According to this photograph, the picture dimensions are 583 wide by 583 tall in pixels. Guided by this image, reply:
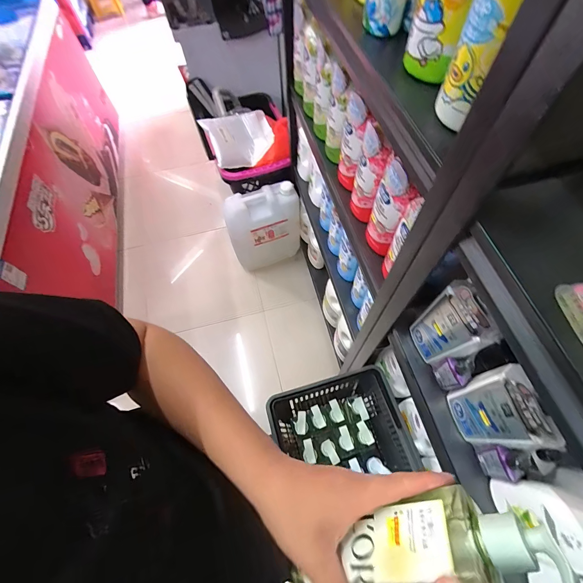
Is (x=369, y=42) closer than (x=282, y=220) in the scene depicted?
Yes

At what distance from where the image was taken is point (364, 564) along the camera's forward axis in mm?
256

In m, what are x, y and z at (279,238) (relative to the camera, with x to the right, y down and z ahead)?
(-0.062, -0.267, 1.535)

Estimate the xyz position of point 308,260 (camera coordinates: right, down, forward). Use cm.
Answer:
(8.9, -16.0, 156.8)

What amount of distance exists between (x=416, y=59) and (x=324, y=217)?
28.90 inches

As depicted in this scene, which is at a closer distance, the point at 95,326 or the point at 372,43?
the point at 95,326

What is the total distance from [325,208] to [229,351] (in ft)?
3.08

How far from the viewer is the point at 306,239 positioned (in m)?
1.60

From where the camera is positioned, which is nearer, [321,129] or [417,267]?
[417,267]

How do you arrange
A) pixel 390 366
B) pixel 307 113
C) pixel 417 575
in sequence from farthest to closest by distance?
pixel 307 113
pixel 390 366
pixel 417 575

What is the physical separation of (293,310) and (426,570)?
1433 millimetres

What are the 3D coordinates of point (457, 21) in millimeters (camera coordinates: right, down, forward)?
(206, -335, 381)

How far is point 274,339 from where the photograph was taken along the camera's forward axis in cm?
164.0

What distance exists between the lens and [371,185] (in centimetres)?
66.7

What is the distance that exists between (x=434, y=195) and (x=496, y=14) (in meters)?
0.17

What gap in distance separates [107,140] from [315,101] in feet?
6.52

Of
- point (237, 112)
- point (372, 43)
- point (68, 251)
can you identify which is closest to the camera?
point (372, 43)

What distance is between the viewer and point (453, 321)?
1.586 ft

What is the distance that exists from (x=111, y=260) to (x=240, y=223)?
36.71 inches

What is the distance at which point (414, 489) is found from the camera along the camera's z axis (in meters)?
0.27

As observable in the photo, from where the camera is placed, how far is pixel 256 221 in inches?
58.14

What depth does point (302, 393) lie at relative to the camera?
808 millimetres

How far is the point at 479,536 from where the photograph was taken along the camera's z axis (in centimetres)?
23.7
